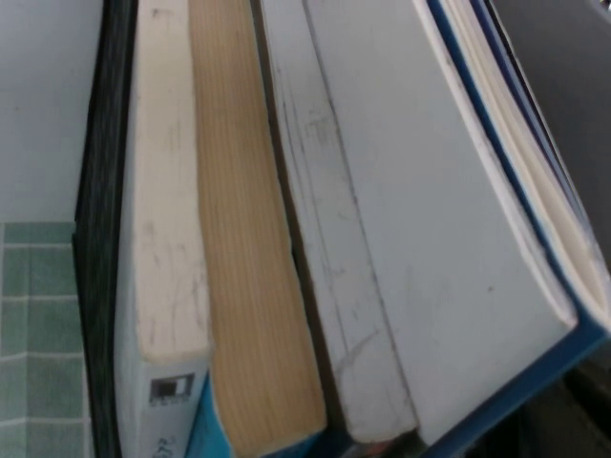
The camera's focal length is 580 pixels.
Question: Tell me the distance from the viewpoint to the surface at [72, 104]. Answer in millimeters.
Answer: 335 mm.

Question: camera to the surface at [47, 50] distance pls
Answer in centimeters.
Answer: 30 cm.

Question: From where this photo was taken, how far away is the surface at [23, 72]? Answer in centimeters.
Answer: 31 cm.

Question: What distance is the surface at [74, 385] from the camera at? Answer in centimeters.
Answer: 37 cm.

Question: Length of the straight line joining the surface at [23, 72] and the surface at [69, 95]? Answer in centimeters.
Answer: 3 cm.

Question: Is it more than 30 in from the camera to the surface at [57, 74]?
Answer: No.

